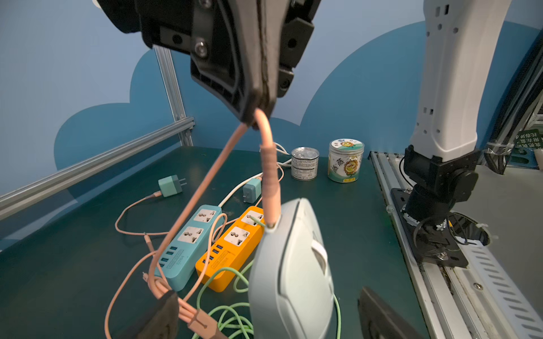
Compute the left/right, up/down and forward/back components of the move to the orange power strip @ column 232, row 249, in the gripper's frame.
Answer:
5.4 centimetres left; 12.8 centimetres down; 15.5 centimetres forward
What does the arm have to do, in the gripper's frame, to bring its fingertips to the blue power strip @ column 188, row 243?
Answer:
12.7 centimetres left; 12.9 centimetres down; 16.8 centimetres forward
